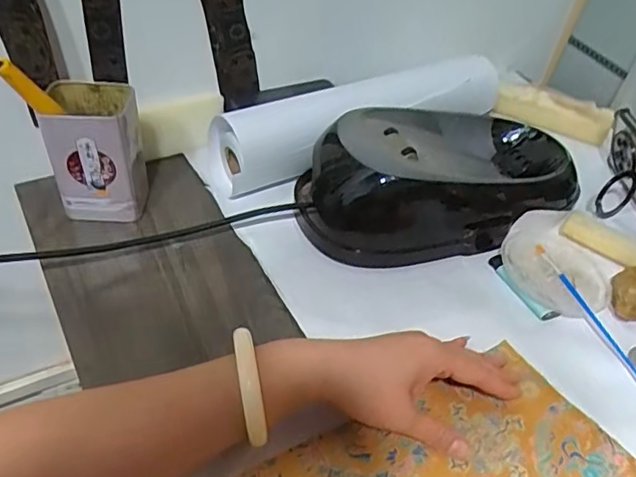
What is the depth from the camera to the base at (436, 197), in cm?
55.6
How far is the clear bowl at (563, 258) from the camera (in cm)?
53.2
